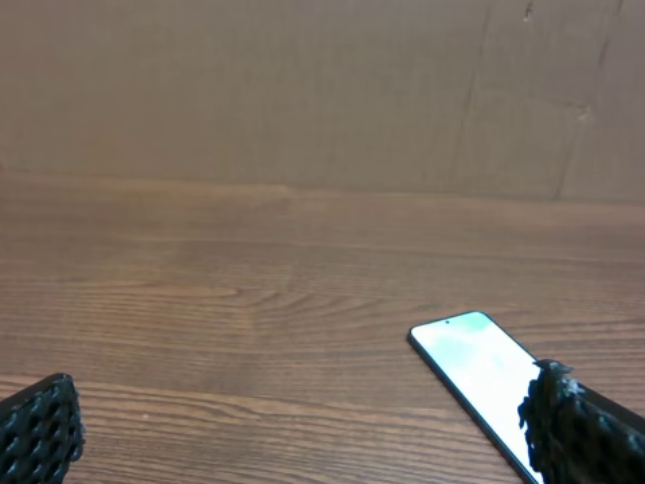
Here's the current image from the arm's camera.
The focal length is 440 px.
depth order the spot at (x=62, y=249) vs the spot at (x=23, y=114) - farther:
the spot at (x=23, y=114)
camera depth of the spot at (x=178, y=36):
536 mm
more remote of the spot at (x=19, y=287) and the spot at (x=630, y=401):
the spot at (x=19, y=287)
